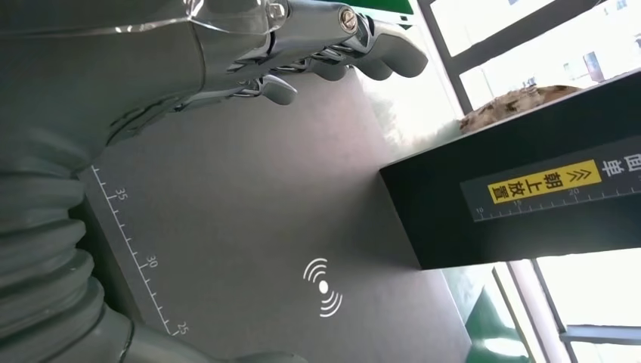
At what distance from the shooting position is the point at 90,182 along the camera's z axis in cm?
19.6

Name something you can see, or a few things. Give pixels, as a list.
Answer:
- platform [250,212]
